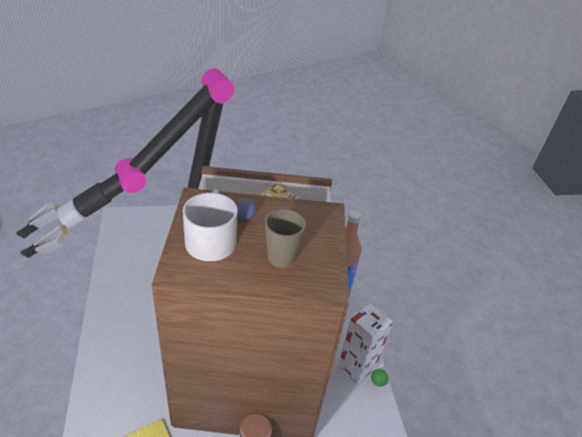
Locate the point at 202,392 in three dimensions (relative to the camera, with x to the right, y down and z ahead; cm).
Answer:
(-18.1, 35.4, 103.6)

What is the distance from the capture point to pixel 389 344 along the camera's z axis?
2.411 meters

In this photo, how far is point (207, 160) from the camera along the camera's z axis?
50.34 inches

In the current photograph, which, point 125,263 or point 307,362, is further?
point 125,263

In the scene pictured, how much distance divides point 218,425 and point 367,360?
37.2 cm

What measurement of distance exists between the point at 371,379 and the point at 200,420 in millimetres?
427

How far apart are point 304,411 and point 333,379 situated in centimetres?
23.6

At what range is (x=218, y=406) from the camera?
107.0 centimetres

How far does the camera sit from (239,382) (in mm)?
1003

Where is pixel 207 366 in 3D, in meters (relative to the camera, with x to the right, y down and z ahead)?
(-0.160, 0.282, 0.970)

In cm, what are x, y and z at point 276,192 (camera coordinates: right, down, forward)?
(-3.0, -5.3, 106.6)

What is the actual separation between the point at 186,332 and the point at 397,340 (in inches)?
67.58

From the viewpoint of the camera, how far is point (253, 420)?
3.463 ft

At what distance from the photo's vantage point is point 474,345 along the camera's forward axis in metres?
2.457

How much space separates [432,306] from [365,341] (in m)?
1.540

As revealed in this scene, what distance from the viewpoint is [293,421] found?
1093 millimetres

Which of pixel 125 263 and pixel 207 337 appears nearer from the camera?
pixel 207 337

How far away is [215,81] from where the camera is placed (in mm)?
1146

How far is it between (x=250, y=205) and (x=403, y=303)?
1.838m

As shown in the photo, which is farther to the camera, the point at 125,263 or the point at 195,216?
the point at 125,263

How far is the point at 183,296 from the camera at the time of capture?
834 millimetres
